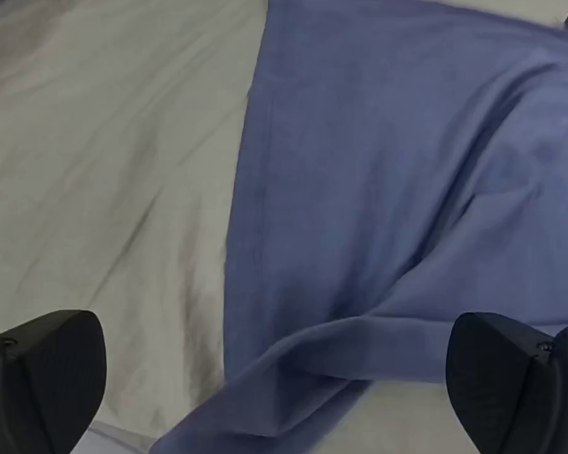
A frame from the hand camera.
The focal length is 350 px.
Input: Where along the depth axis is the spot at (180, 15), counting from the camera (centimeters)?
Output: About 33.2 cm from the camera.
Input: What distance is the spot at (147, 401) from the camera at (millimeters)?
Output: Close to 157 mm.
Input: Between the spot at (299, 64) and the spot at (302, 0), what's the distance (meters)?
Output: My estimate is 0.135 m.
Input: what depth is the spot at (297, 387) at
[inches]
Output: The spot at (297, 387) sits about 6.0 in away.
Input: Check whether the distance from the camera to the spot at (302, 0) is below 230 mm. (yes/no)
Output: No.
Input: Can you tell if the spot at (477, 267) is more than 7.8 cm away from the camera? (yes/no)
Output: Yes.
